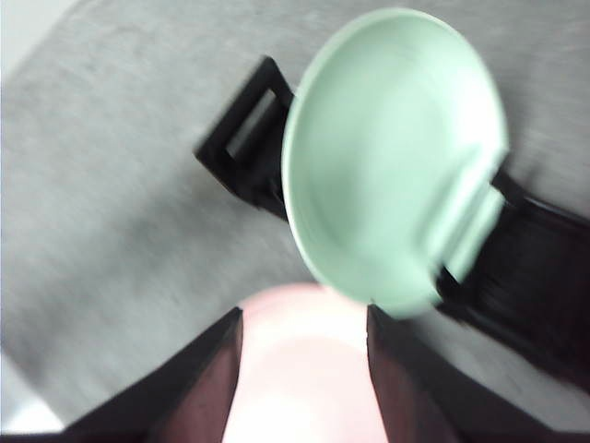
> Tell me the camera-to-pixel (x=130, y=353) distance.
0.409 m.
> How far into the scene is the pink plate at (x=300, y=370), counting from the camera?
0.347 m.
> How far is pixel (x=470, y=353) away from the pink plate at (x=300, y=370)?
0.135 m.
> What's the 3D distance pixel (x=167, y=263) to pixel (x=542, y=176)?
0.364 m.
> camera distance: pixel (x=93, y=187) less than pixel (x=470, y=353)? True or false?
False.
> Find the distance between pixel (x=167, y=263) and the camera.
0.436 m.
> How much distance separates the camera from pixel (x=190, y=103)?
0.519 m.
